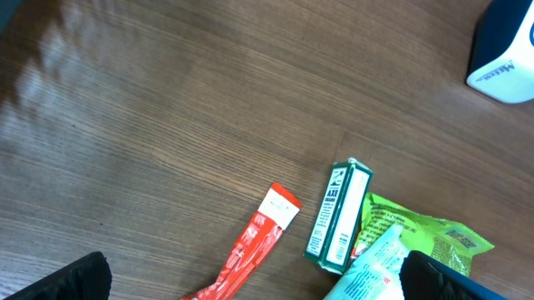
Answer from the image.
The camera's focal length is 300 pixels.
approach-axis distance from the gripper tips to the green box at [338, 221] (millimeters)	134
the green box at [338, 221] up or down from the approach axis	down
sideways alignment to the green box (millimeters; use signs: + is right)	+70
